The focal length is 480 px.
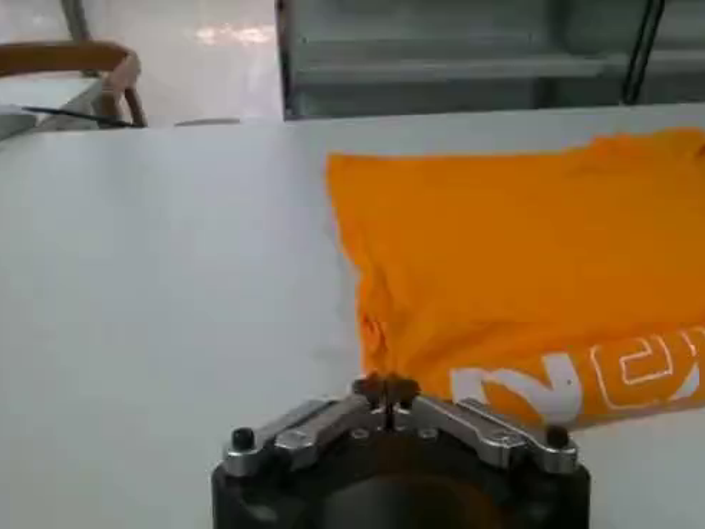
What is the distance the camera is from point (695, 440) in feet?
0.709

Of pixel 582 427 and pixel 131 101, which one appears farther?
pixel 131 101

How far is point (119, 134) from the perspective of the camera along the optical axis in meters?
0.610

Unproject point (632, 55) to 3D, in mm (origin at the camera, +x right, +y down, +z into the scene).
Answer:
(768, -572, 1288)

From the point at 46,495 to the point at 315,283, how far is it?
0.185 meters

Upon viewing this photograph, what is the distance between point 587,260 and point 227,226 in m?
0.282

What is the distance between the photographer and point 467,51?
1.479 metres

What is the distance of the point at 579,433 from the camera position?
22.1 cm

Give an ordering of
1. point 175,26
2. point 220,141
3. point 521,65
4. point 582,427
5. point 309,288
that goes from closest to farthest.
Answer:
point 582,427, point 309,288, point 220,141, point 521,65, point 175,26

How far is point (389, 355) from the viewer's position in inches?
10.19

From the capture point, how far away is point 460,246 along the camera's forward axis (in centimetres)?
35.9

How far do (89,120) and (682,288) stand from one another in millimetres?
867

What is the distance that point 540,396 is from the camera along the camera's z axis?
0.221 metres

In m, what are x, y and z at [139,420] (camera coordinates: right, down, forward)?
(-0.104, 0.076, 0.230)

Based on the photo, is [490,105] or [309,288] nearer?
[309,288]

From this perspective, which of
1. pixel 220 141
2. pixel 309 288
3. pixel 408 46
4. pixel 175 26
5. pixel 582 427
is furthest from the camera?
pixel 175 26

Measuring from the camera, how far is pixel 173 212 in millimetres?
422

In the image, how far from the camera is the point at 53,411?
0.770 ft

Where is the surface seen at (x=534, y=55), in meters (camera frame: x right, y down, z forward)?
(0.554, -0.634, 1.433)

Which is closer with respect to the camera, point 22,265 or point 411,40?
point 22,265

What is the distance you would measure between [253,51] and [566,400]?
1.798 m

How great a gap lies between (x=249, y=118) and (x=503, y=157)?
4.996 feet

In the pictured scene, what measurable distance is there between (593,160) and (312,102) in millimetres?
1290
